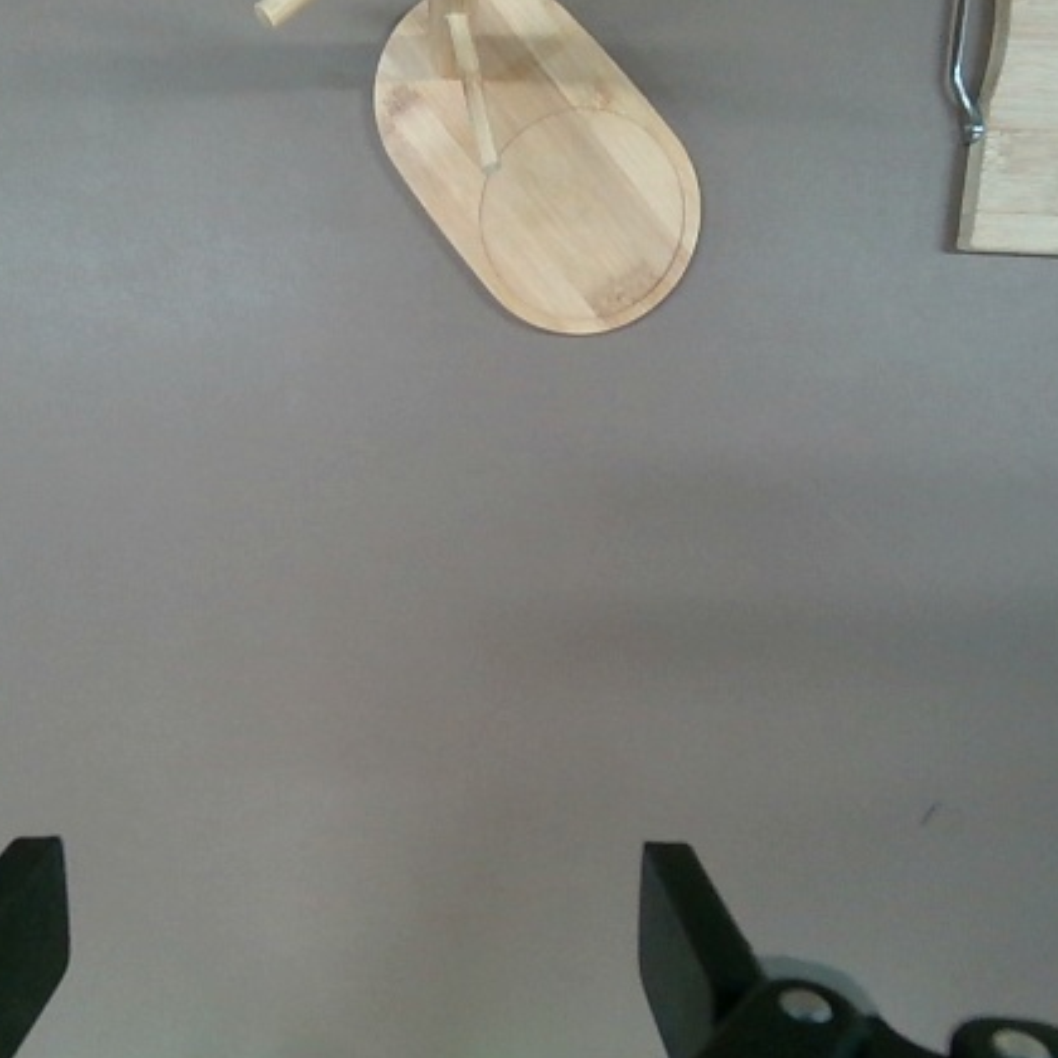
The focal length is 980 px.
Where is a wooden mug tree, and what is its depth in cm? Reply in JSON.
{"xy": [542, 164], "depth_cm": 56.5}
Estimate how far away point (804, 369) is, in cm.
59.2
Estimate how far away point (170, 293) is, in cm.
59.0
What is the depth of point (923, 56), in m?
0.560
